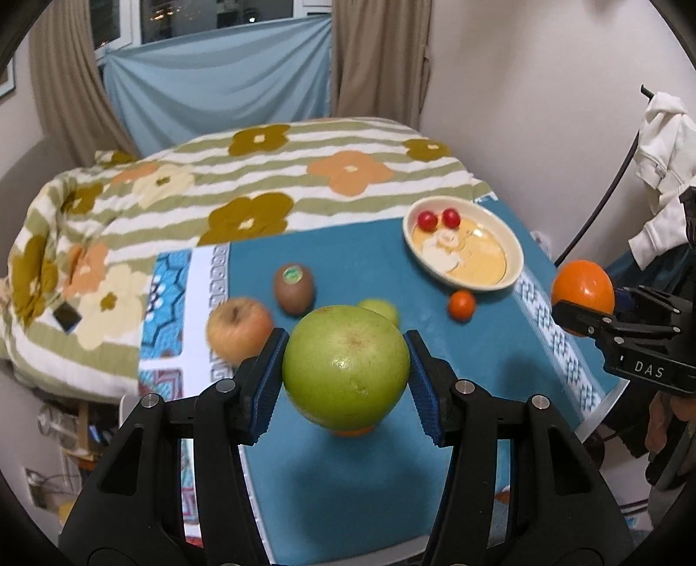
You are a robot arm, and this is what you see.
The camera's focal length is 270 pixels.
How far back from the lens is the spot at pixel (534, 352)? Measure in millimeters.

around 284 millimeters

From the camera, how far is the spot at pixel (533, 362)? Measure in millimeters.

around 275 millimeters

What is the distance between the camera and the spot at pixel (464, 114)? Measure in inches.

around 41.3 inches

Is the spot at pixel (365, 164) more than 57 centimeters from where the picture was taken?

yes

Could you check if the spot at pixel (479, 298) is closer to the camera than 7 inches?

no

